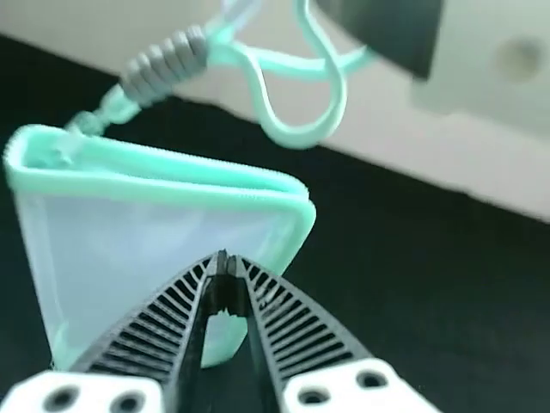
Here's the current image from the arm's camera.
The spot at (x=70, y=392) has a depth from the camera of 8 cm.
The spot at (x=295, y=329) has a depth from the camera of 10 cm.
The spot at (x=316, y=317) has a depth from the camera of 10 cm.
